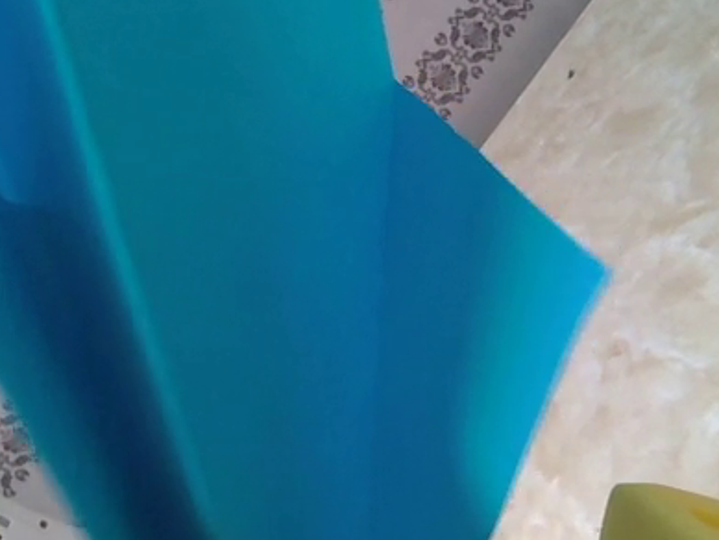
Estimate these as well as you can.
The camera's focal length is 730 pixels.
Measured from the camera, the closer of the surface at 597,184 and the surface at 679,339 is the surface at 679,339.
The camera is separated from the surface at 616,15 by 70.7cm.
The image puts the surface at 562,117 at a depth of 68.7cm.
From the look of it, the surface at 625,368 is 42.9cm from the camera.
